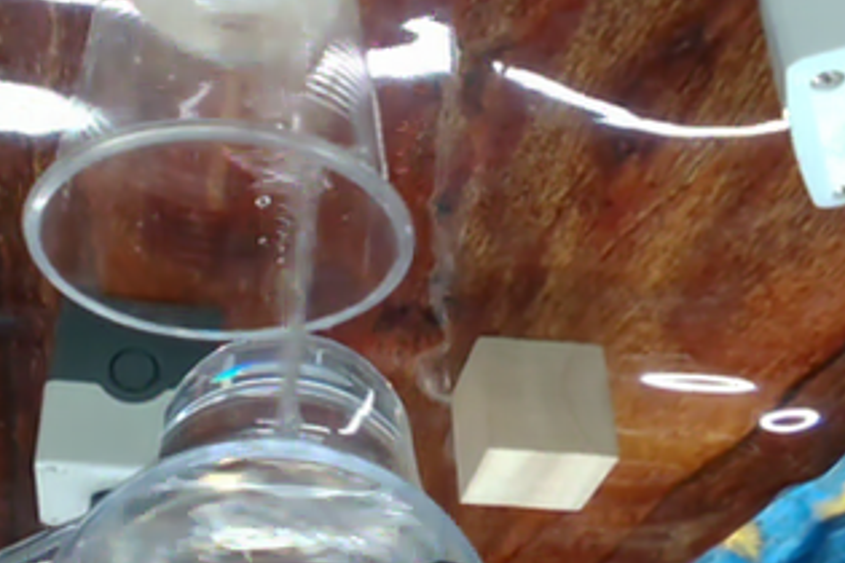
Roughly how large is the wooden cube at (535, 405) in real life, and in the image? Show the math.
Physical span ≈ 8.1 cm
Edge pixels: (535, 341), (535, 508)
Span in the image = 508 − 341 = 167 px
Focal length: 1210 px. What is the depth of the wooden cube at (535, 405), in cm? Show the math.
Depth = focal length × physical span / span in the image = 1210 × 8.1 / 167 = 58.7 cm
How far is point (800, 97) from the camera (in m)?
0.313
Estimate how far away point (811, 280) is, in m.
0.522
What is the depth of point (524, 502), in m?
0.589
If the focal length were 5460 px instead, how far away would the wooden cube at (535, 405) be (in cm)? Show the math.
Depth = focal length × physical span / span in the image = 5460 × 8.1 / 167 = 264.8 cm
